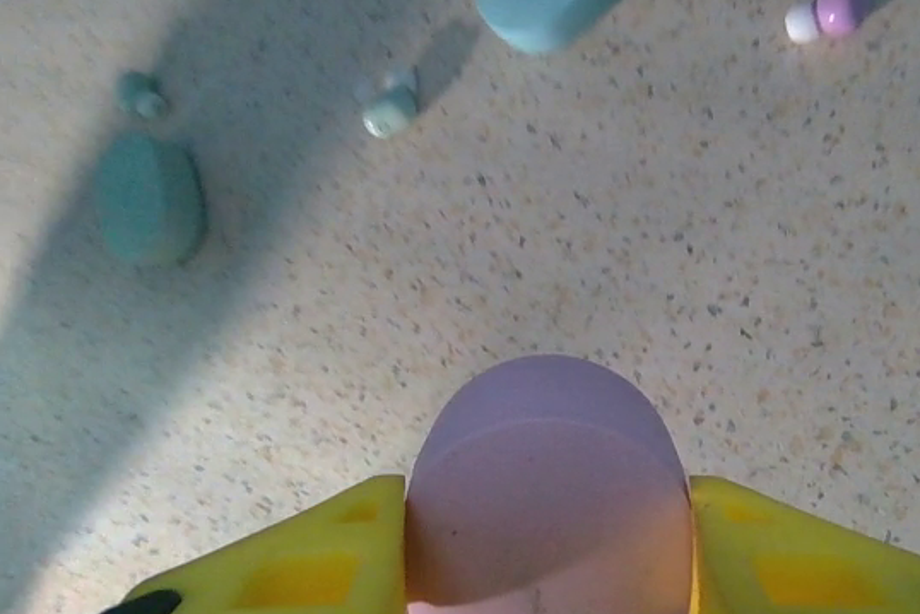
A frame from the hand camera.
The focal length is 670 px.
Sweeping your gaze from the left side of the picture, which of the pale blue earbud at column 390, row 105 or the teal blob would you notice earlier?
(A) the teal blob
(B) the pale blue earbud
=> A
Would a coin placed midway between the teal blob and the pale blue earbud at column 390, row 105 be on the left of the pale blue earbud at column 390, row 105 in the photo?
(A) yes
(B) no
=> A
